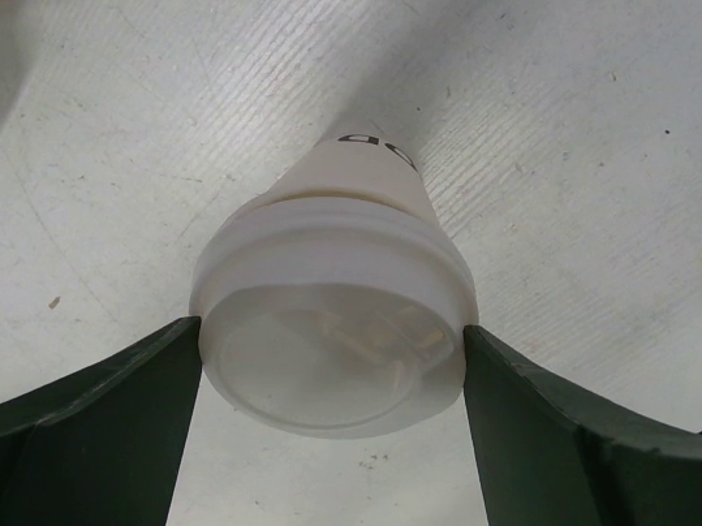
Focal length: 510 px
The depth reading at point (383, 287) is 12 cm.
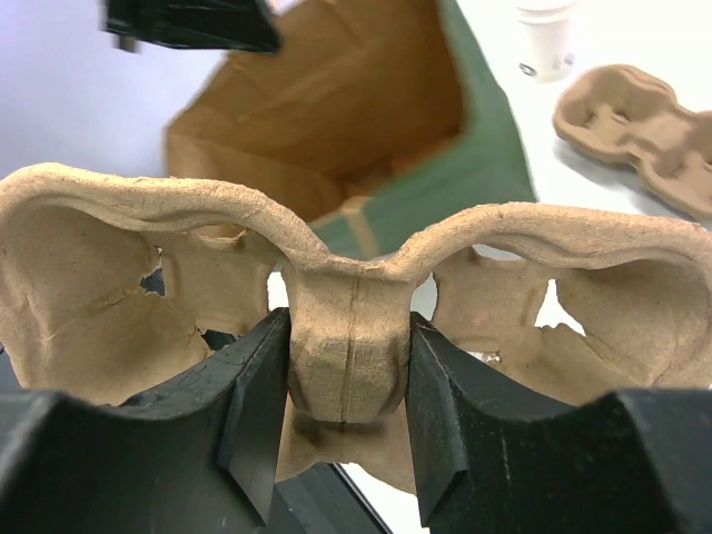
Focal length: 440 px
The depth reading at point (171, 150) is 31 cm.
